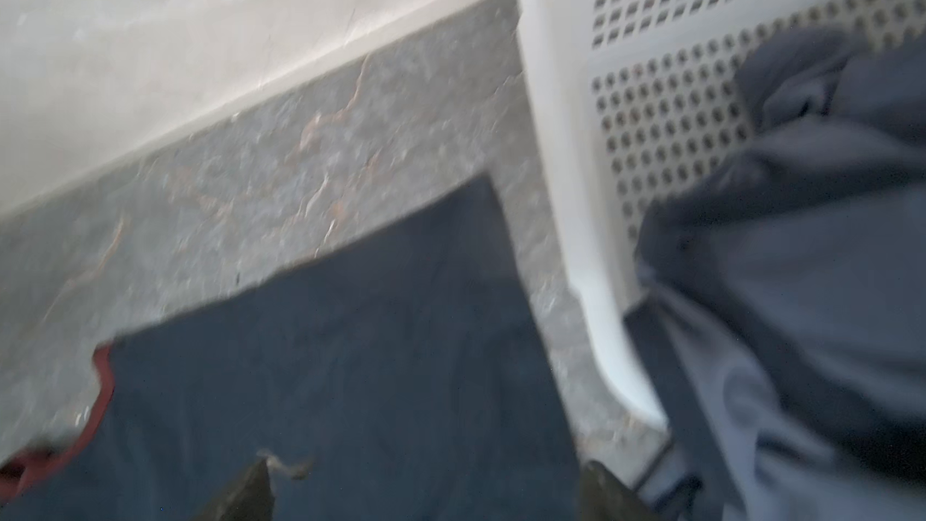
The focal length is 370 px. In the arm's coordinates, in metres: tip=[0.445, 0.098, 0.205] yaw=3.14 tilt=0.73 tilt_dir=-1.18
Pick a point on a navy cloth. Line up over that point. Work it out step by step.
Navy cloth: pixel (373, 367)
Spot straight below the gripper: (510, 387)
Error right in the image ≈ -0.111 m
Error up in the image ≈ 0.013 m
Image right, in the arm's axes = (cos(yaw), sin(yaw)) = (cos(3.14), sin(3.14)) = (-1.000, 0.002)
Image up, in the arm's axes = (-sin(yaw), cos(yaw)) = (-0.002, -1.000)
Move = error right × image right + error up × image up = -0.111 × (-1.000, 0.002) + 0.013 × (-0.002, -1.000) = (0.111, -0.013) m
Goal = tip + move = (0.445, 0.098) + (0.111, -0.013) = (0.556, 0.085) m
Length of the move = √(0.111² + (-0.013)²) = 0.112 m
Lined up before moving (within 0.02 m)? 0.112 ≥ 0.02, so no
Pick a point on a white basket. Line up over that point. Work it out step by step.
White basket: pixel (646, 16)
Spot straight below the gripper: (510, 387)
Error right in the image ≈ 0.108 m
Error up in the image ≈ 0.236 m
Image right, in the arm's axes = (cos(yaw), sin(yaw)) = (cos(3.14), sin(3.14)) = (-1.000, 0.002)
Image up, in the arm's axes = (-sin(yaw), cos(yaw)) = (-0.002, -1.000)
Move = error right × image right + error up × image up = 0.108 × (-1.000, 0.002) + 0.236 × (-0.002, -1.000) = (-0.108, -0.236) m
Goal = tip + move = (0.445, 0.098) + (-0.108, -0.236) = (0.337, -0.138) m
Length of the move = √((-0.108)² + (-0.236)²) = 0.260 m
Lined up before moving (within 0.02 m)? 0.260 ≥ 0.02, so no
